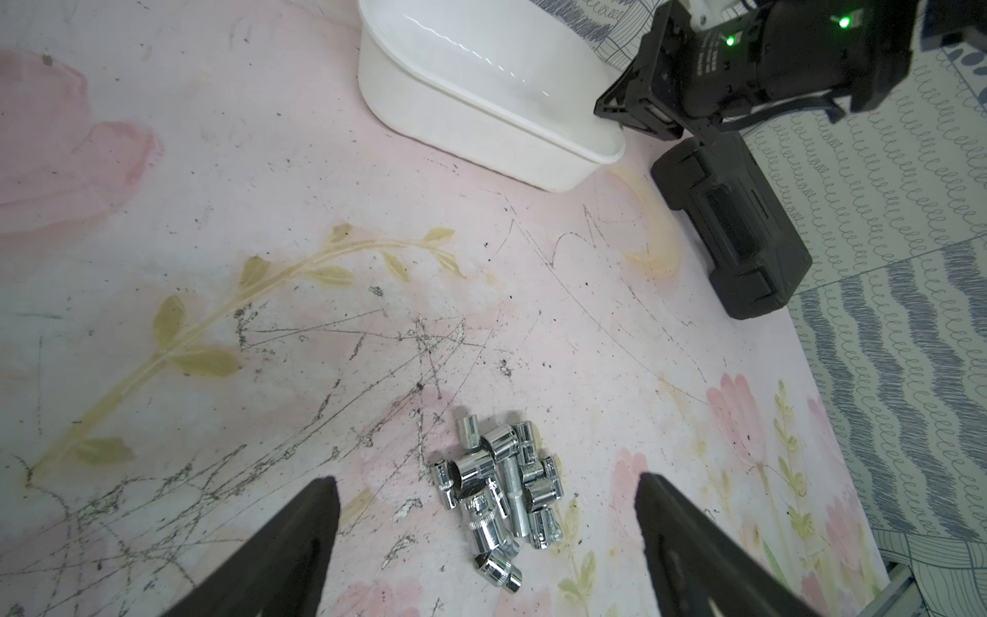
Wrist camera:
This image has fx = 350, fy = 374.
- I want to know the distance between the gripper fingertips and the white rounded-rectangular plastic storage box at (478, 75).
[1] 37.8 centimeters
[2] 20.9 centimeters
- 1
